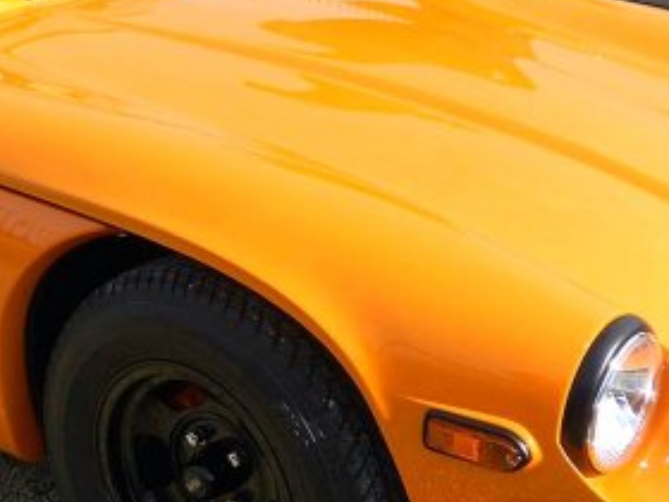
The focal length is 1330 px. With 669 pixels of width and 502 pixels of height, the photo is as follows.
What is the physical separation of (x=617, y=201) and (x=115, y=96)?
3.04 ft

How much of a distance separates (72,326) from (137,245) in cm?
18

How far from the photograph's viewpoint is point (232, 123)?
238 centimetres

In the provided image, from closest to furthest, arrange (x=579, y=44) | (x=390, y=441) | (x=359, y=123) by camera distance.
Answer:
(x=390, y=441) < (x=359, y=123) < (x=579, y=44)

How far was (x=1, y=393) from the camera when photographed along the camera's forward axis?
2498 mm

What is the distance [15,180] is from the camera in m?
2.34

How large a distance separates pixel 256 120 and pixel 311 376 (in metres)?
0.56

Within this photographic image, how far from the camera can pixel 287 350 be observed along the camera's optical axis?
6.81 ft

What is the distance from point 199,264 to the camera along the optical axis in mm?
2190

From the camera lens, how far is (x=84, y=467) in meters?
2.42

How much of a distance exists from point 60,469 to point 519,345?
97cm

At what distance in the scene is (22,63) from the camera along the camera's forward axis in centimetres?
265

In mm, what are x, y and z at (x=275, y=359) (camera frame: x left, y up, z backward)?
(92, -168, -2071)

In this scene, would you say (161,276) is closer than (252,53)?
Yes

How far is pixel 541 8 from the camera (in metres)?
3.35

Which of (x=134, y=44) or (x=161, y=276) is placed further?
(x=134, y=44)

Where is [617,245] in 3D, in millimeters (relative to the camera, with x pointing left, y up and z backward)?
(-439, 10, -2158)

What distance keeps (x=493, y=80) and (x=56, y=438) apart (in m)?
1.12

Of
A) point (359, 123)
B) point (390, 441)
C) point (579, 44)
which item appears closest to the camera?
point (390, 441)

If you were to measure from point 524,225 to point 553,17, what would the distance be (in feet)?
4.18

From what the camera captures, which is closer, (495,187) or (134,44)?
(495,187)

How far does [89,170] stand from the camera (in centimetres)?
228

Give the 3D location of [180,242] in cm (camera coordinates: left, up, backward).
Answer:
(25, 1, -213)
